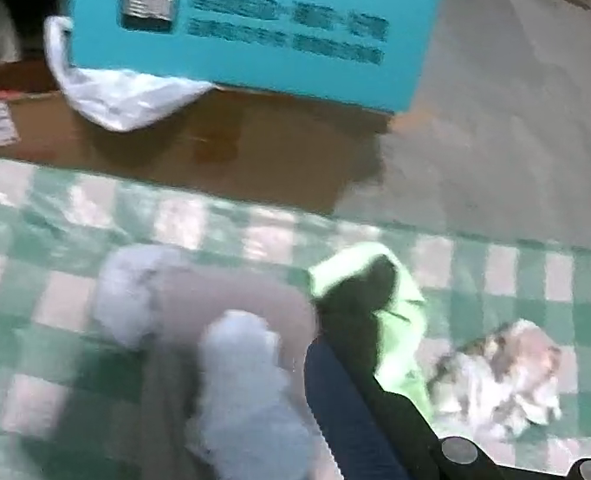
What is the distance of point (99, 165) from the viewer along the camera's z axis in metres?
0.636

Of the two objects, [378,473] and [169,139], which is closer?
[378,473]

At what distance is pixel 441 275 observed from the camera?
1.215ft

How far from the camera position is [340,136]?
1.985ft

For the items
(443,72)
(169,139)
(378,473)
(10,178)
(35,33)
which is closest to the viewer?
(378,473)

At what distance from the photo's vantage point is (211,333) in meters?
0.263

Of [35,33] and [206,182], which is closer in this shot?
[206,182]

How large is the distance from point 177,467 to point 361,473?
0.575 feet

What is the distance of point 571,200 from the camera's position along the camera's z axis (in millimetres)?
1009

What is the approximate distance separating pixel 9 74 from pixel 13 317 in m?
0.576

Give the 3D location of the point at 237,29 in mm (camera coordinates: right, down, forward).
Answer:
(-46, -190, 459)

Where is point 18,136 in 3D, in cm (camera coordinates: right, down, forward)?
(-38.3, -14.6, 66.6)

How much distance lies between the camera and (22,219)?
31.1cm

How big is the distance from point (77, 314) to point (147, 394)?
7.9 centimetres

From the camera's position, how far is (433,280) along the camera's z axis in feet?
1.208

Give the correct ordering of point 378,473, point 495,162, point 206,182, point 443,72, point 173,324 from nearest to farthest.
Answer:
point 378,473 → point 173,324 → point 206,182 → point 495,162 → point 443,72

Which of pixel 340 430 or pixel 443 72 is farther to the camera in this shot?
pixel 443 72

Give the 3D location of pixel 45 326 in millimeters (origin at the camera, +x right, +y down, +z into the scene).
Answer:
(-146, 54, 291)

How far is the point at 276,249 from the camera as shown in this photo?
1.144ft

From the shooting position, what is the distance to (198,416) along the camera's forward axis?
9.60 inches

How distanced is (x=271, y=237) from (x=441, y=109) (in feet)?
2.634

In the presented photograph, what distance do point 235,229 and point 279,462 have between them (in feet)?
0.546

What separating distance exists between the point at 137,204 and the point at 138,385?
0.379 feet
